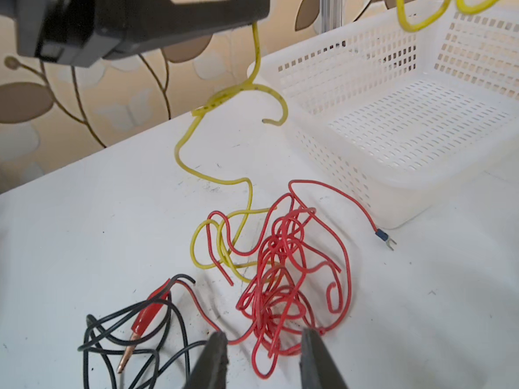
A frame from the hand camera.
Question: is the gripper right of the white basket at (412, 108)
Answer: nope

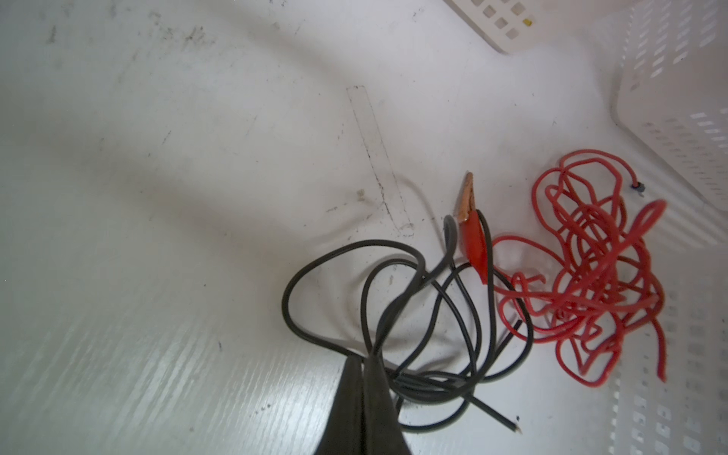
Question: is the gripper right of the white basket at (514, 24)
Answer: nope

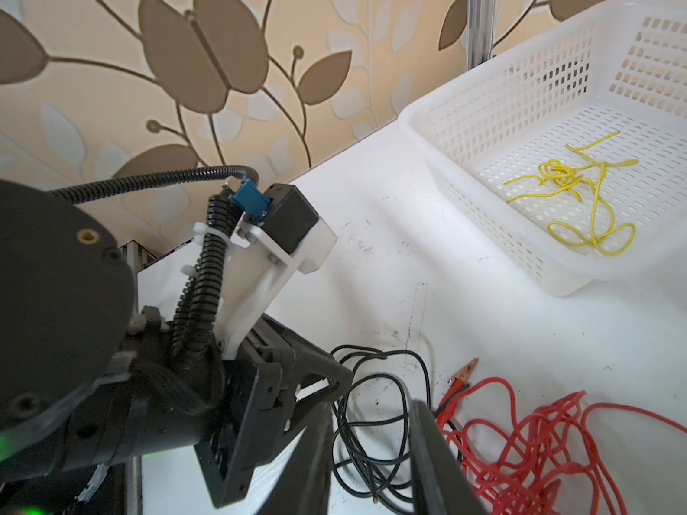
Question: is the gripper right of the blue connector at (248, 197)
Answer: yep

